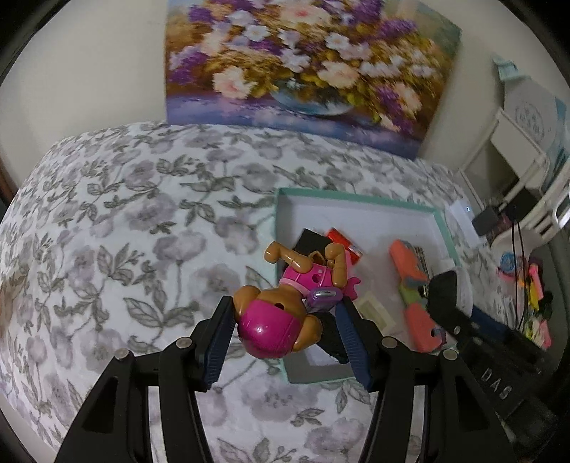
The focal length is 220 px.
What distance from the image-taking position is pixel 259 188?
0.31 m

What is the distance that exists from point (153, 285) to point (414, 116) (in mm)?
571

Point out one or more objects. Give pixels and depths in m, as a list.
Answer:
- grey floral bedspread [142,221]: 0.259 m

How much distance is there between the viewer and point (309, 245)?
9.51 inches

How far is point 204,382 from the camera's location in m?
0.06

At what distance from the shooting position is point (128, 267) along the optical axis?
0.732 ft

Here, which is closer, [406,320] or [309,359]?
[309,359]

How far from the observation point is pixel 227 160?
0.34 metres

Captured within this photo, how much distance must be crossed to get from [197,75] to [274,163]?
0.25 metres

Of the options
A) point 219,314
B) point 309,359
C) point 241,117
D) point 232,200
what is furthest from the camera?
point 241,117

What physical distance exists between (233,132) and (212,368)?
0.42 m

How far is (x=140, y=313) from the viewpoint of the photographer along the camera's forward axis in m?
0.20

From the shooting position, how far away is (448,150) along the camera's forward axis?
1.581 feet

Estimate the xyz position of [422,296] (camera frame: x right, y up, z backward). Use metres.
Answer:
(0.185, -0.069, -0.246)

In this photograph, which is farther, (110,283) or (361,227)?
(361,227)

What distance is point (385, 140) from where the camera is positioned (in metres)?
0.42

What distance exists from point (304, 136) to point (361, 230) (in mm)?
240

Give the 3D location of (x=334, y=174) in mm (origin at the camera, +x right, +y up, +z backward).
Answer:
(87, 122, -358)
